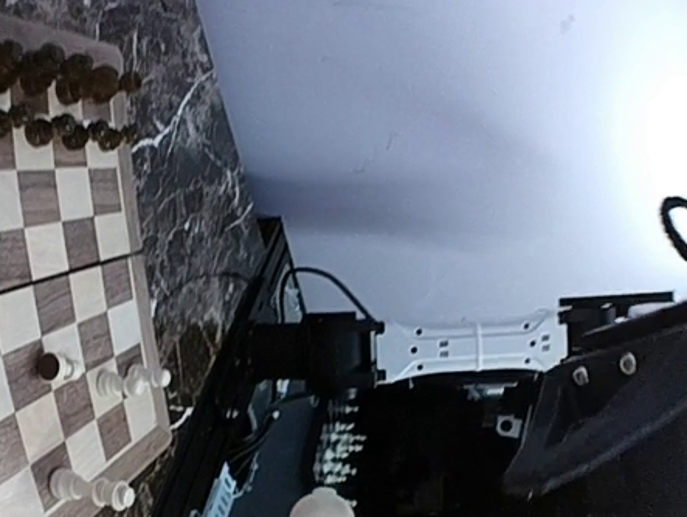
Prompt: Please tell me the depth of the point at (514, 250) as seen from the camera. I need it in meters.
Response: Relative to the camera, the point at (514, 250) sits at a depth of 0.719m.

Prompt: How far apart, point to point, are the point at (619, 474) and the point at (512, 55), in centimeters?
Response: The point at (619, 474) and the point at (512, 55) are 51.1cm apart.

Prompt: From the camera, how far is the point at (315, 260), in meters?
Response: From the viewpoint of this photo, the point at (315, 260) is 0.765m away.

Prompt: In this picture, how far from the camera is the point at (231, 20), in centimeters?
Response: Looking through the camera, the point at (231, 20) is about 57.4cm away.

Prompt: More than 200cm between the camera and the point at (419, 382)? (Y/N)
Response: N

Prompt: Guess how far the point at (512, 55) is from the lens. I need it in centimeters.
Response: Along the camera's viewing axis, the point at (512, 55) is 56.8cm out.

